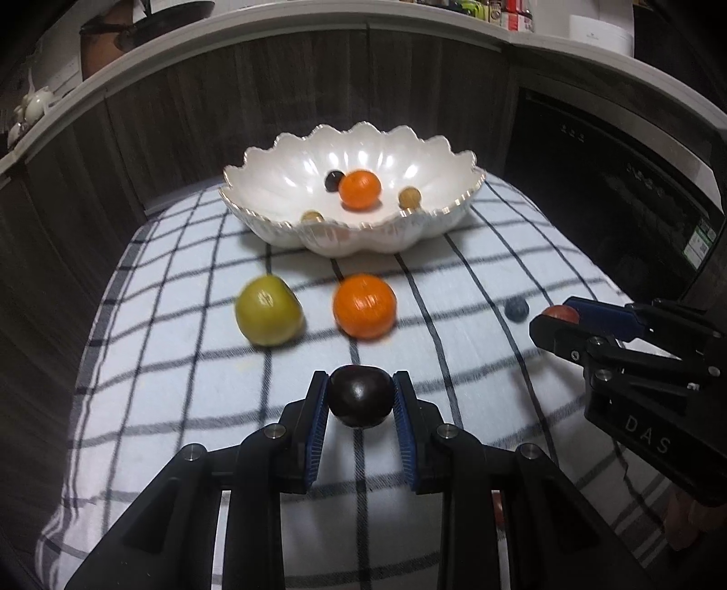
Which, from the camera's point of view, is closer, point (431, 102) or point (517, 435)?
point (517, 435)

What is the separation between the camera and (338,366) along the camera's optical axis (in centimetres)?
18.5

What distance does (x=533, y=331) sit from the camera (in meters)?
0.134

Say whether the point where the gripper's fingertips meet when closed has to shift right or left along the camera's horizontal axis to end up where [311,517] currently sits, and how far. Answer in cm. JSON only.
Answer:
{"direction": "left", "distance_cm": 2.6}

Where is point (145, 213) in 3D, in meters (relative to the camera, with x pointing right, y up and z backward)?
(-0.547, 0.244, -0.526)

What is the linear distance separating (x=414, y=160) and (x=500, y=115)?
50.2 centimetres

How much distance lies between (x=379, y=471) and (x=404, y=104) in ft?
2.266

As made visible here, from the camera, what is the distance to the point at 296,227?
188 millimetres

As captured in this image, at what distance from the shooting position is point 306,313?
215 millimetres

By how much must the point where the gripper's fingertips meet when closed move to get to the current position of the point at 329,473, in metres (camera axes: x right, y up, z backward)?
(-0.017, -0.057, -0.006)

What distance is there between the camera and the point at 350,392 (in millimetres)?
107

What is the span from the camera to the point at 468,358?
184mm

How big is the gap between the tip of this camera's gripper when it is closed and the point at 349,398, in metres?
0.024

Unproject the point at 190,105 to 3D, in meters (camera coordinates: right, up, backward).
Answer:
(-0.356, 0.428, -0.386)

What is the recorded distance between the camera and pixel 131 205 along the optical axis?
489 millimetres

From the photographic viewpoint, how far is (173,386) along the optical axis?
6.65 inches

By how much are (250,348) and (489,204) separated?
0.324 m

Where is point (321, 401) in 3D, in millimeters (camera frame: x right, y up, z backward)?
(-14, -33, -95)

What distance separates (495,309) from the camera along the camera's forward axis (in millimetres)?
211

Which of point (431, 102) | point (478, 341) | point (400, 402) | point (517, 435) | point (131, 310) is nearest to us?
point (400, 402)

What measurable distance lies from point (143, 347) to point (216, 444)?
0.394ft

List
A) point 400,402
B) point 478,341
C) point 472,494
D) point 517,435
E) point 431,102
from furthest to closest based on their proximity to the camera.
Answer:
1. point 431,102
2. point 478,341
3. point 517,435
4. point 400,402
5. point 472,494

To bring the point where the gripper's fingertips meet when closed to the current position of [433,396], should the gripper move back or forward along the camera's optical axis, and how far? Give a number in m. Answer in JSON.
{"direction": "forward", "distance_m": 0.036}

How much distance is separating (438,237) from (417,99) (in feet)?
1.588

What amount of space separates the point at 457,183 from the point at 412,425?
28.8 cm

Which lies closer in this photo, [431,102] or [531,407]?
[531,407]
